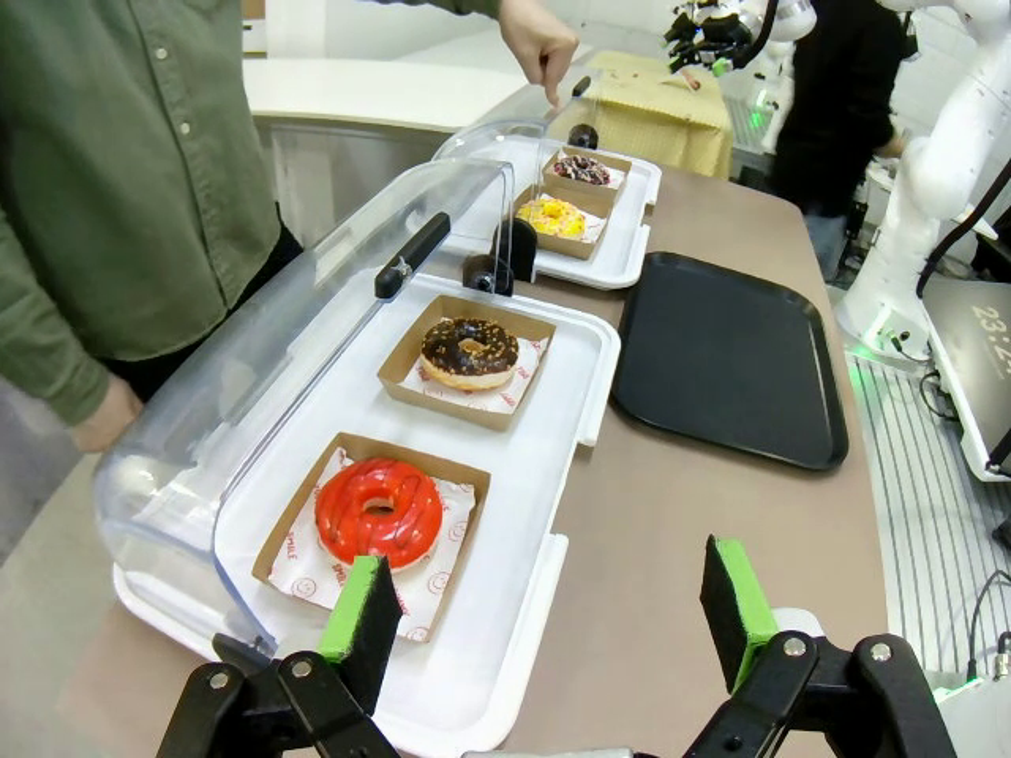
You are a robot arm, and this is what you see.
Operator: Which direction, left or right, would you tug the black tray @ x=724, y=363 to get it nearer the middle of the image?
Robot: Left
Operator: After rotating the image 180 degrees, would the red donut @ x=381, y=506 be shown lower than the chocolate donut @ x=468, y=354?
Robot: No
